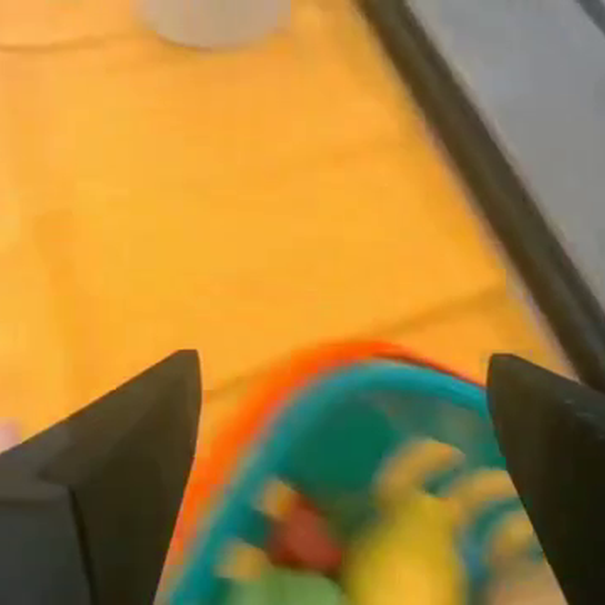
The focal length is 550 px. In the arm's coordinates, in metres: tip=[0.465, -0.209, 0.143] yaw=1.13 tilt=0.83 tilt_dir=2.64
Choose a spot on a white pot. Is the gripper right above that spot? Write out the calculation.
White pot: at (207, 24)
Where the gripper would land: (306, 461)
Offset right in the picture ≈ -0.052 m
Offset up in the picture ≈ 0.250 m
Picture right, in the arm's axes = (cos(yaw), sin(yaw)) = (cos(1.13), sin(1.13)) = (0.427, 0.904)
Picture up, in the arm's axes = (-sin(yaw), cos(yaw)) = (-0.904, 0.427)
Move = offset right × picture right + offset up × picture up = -0.052 × (0.427, 0.904) + 0.250 × (-0.904, 0.427) = (-0.248, 0.060) m
New position = tip + move = (0.465, -0.209) + (-0.248, 0.060) = (0.217, -0.149) m
Length of the move = √((-0.248)² + 0.060²) = 0.255 m
Lined up (within 0.02 m)? 0.255 ≥ 0.02, so no
